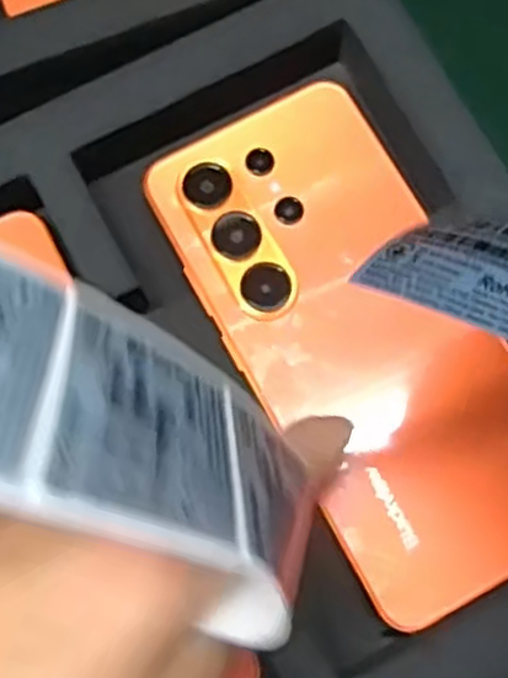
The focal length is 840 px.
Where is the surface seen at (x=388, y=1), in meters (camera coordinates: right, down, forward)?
(0.045, -0.112, 0.284)

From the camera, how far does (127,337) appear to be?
5.96 inches

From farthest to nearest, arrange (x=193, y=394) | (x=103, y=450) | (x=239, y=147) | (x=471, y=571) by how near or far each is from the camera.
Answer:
(x=239, y=147) → (x=471, y=571) → (x=193, y=394) → (x=103, y=450)

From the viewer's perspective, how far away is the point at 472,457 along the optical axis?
0.259 m

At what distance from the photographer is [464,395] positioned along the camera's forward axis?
261mm

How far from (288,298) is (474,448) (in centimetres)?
7.5

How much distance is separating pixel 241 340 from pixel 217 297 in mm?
16

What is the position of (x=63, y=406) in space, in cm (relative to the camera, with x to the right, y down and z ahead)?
(-3.0, 1.1, 13.4)

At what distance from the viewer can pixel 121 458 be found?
5.28 inches

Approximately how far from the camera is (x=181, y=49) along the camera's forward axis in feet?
0.917

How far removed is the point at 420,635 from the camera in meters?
0.243

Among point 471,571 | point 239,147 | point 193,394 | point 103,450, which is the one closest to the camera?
point 103,450

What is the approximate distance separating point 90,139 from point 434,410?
139mm

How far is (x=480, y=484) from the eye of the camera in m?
0.256

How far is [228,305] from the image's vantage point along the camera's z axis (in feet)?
0.887

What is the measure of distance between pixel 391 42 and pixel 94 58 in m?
0.098

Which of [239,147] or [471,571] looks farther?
[239,147]

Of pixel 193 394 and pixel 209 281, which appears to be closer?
pixel 193 394

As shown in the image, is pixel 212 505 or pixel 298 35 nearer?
pixel 212 505

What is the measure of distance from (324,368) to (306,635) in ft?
0.266

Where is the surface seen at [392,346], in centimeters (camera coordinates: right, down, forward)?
(4.4, 0.2, 26.5)

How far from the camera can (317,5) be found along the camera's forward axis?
0.926ft
